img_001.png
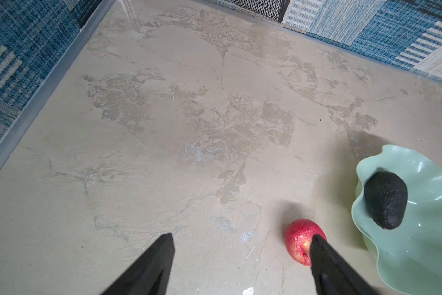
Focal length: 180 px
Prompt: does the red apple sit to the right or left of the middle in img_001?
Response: right

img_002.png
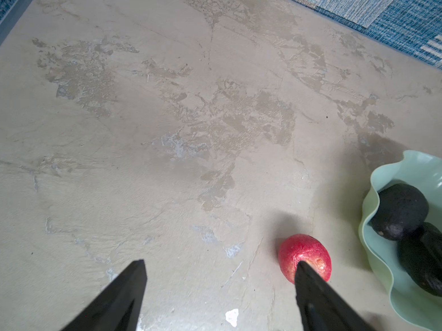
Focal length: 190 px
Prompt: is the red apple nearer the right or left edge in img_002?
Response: right

